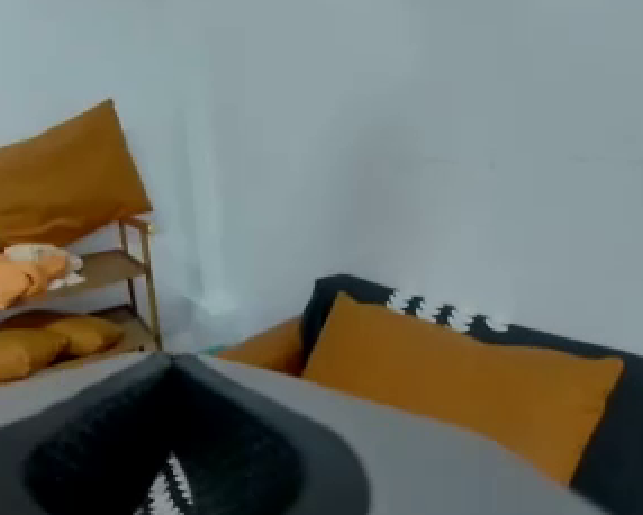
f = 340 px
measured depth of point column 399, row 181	78 cm
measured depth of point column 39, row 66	69 cm
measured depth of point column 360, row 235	88 cm
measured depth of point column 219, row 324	128 cm
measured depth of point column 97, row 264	91 cm
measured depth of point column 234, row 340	136 cm
